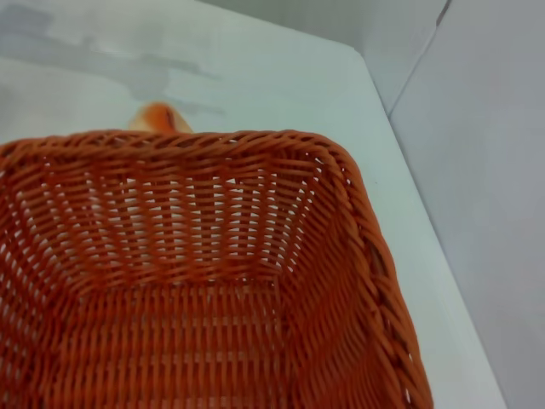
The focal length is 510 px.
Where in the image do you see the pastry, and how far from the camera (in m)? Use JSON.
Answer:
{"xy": [159, 117], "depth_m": 0.427}

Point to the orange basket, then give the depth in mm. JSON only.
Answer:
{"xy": [195, 281], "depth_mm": 364}

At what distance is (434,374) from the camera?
0.366m

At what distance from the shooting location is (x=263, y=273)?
0.377 metres
